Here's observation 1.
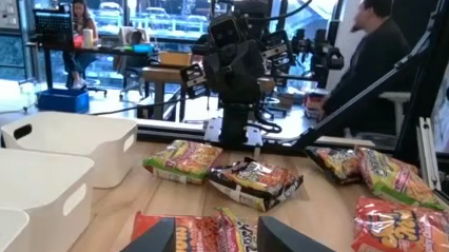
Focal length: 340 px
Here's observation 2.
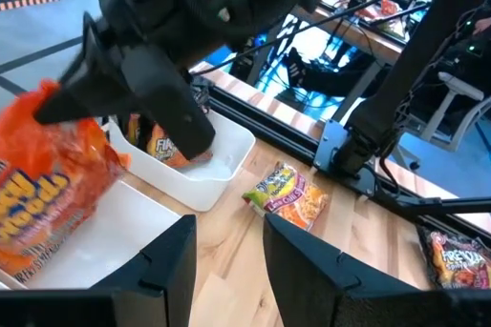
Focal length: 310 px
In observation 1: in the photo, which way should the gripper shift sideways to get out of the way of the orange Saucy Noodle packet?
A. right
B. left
B.
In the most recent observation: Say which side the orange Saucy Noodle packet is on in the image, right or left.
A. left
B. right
A.
